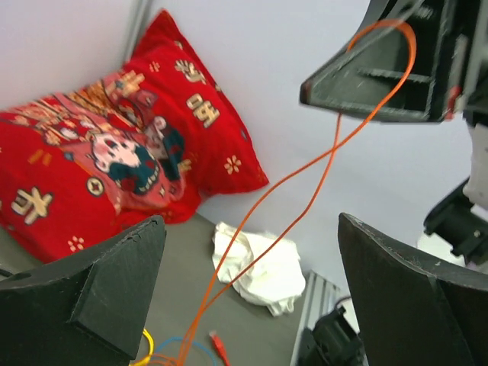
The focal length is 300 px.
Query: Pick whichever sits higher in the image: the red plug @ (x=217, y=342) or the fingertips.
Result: In the image, the fingertips appear higher than the red plug @ (x=217, y=342).
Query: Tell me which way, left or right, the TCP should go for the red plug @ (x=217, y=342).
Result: With the gripper as reference, the red plug @ (x=217, y=342) sits to the left.
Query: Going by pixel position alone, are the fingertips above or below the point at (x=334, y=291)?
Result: In the photo, the fingertips are above the point at (x=334, y=291).
